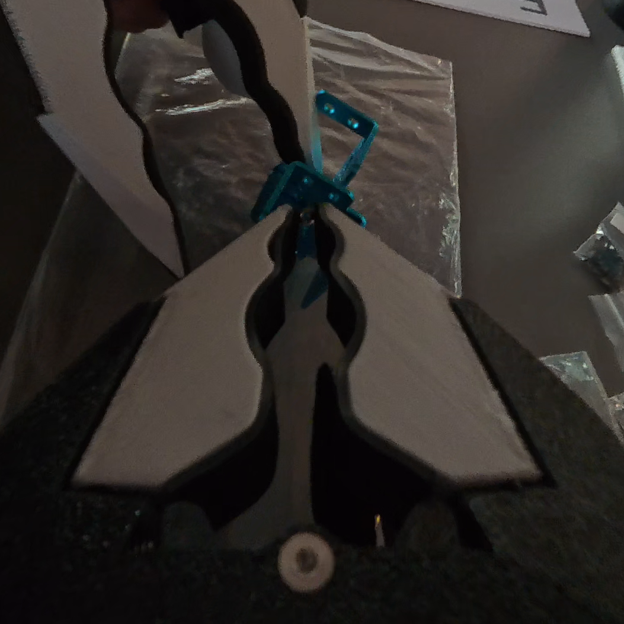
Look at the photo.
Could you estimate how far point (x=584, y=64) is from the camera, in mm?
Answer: 314 millimeters.
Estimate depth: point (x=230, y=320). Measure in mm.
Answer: 91 millimeters.
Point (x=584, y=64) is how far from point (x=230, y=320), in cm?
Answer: 35.0 centimeters.
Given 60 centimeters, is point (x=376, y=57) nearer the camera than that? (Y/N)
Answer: Y.
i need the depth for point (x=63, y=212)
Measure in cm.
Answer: 18.1 centimeters.
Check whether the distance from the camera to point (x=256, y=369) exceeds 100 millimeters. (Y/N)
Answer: N.
